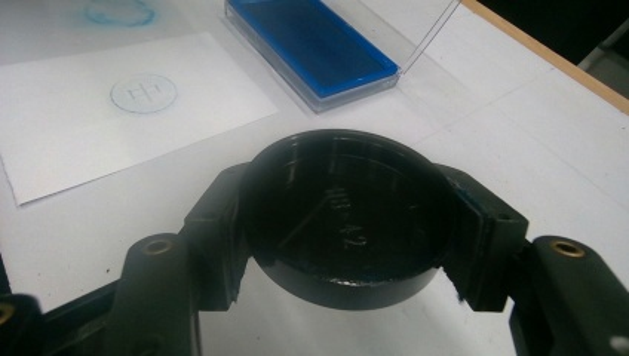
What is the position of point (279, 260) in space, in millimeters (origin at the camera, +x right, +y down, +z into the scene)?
(-8, 19, 76)

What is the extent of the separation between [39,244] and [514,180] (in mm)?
284

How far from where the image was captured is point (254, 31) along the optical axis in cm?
25.2

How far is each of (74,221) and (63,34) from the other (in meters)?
0.154

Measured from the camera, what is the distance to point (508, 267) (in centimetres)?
7.2

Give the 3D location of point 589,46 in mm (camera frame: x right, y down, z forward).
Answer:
(1149, -546, 1335)

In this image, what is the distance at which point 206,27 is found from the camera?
263mm

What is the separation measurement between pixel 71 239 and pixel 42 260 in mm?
13

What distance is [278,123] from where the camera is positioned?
21.6cm

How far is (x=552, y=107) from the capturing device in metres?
0.311

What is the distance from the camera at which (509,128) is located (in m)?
0.274

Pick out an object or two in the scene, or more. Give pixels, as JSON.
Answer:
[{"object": "black round cap", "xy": [344, 218]}]

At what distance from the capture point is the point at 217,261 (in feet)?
0.230

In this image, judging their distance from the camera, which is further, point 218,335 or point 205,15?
point 205,15

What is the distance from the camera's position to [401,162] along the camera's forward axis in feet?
0.369

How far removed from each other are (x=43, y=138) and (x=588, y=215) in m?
0.349

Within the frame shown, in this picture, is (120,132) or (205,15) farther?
(205,15)

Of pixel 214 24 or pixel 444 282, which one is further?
pixel 214 24
